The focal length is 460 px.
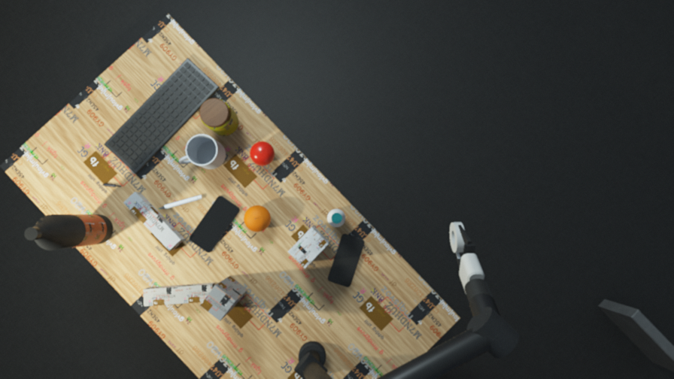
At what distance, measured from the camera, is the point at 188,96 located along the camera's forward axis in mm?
1376

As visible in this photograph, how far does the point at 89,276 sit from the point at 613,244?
96.40 inches

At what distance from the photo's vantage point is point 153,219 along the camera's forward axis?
4.364 feet

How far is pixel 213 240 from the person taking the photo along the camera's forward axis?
136.1cm

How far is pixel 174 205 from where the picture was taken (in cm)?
136.1

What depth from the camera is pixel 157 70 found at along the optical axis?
1.392 meters

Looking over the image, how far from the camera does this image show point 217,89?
138.5 centimetres

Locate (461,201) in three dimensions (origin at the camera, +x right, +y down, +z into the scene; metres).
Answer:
(0.587, 0.059, 2.173)

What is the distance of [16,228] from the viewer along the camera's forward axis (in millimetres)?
2116

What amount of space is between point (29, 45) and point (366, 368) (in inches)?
82.89

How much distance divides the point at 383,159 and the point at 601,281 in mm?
1177

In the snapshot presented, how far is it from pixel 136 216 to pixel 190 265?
0.209 metres

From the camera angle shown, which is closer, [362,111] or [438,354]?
[438,354]

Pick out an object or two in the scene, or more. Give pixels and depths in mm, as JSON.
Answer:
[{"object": "phone", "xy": [214, 224], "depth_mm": 1363}, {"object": "jar", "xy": [219, 116], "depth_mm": 1254}, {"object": "box", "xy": [308, 247], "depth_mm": 1214}, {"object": "keyboard", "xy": [161, 116], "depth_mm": 1368}]

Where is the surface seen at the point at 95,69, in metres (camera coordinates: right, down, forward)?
(-1.136, -0.563, 2.164)

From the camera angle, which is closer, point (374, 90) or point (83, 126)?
point (83, 126)

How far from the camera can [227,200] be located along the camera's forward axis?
1.368m

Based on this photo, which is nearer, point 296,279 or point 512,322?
point 296,279
